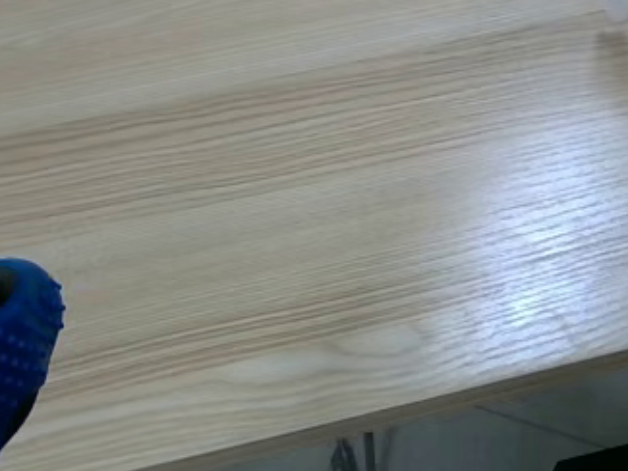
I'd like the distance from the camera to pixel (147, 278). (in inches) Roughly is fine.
Around 13 inches.
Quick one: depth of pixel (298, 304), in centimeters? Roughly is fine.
Looks like 33 centimeters.
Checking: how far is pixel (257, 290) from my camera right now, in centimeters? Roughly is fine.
33 centimeters from the camera.
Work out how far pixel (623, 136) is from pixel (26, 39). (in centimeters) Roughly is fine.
I get 34 centimeters.
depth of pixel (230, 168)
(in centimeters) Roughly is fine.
I'd estimate 38 centimeters.
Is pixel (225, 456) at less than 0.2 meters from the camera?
no
